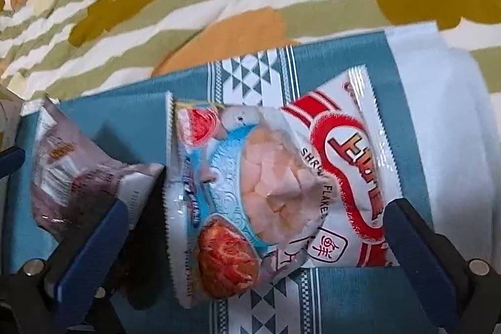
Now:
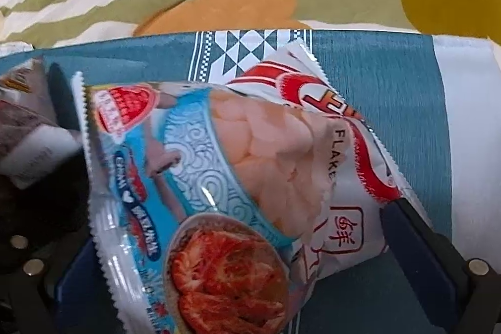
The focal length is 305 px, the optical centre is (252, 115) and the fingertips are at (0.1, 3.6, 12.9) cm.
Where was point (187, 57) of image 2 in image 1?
[205, 83]
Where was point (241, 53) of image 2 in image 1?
[243, 72]
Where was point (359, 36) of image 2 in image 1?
[327, 44]
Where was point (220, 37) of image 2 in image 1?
[226, 64]
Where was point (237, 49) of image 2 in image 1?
[240, 70]
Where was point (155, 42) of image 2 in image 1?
[178, 76]
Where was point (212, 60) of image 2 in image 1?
[223, 82]
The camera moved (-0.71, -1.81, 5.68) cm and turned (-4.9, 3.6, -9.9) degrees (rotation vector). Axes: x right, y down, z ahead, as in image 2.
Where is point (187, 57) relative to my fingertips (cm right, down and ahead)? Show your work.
Same point in image 1: (205, 83)
Lens distortion: too large to triangulate
Depth by eye ~ 17.0 cm
Right of the camera = (x - centre x) * depth / focal length = (187 - 252) * 17.0 / 305 = -3.6 cm
Down from the camera = (y - centre y) * depth / focal length = (57 - 115) * 17.0 / 305 = -3.2 cm
Offset = (right, down, depth) - fingertips = (-3.6, -3.2, 17.0) - (0.1, 3.6, 12.9) = (-3.7, -6.8, 4.1) cm
Would the fingertips close on that exact spot? no
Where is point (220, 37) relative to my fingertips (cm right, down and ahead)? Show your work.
Same point in image 1: (226, 64)
Lens distortion: small
Without the rotation = (226, 64) rotated by (4.9, -3.6, 9.9) degrees = (218, 31)
Parallax in y = 31 - 37 = -6 px, too small to triangulate
Depth by eye ~ 17.2 cm
Right of the camera = (x - centre x) * depth / focal length = (220 - 252) * 17.2 / 305 = -1.8 cm
Down from the camera = (y - centre y) * depth / focal length = (37 - 115) * 17.2 / 305 = -4.4 cm
Offset = (right, down, depth) - fingertips = (-1.8, -4.4, 17.2) - (0.1, 3.6, 12.9) = (-1.9, -8.0, 4.3) cm
Would the fingertips close on that exact spot? no
